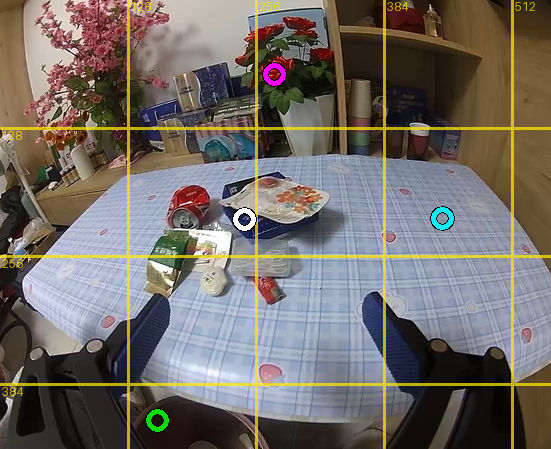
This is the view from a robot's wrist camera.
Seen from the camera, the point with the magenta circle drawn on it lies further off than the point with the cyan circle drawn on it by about 3.8 inches.
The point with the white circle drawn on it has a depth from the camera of 14.6 inches.
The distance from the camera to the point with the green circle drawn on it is 11.7 inches.
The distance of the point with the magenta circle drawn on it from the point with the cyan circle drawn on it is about 18.3 inches.
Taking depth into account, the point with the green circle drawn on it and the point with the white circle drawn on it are 16.5 inches apart.
